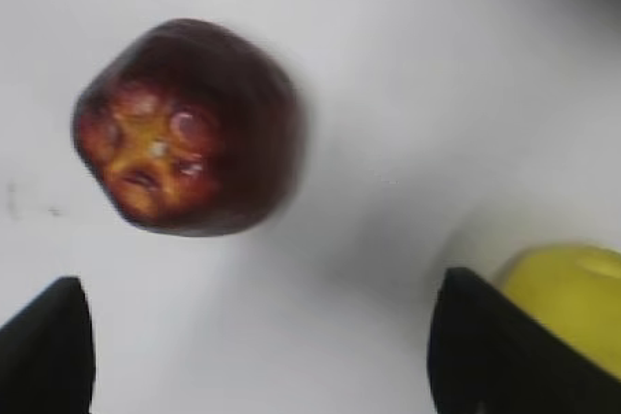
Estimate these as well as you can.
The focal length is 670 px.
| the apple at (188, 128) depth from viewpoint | 18.7 centimetres |
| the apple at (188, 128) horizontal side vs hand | Left |
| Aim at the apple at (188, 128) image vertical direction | Up |
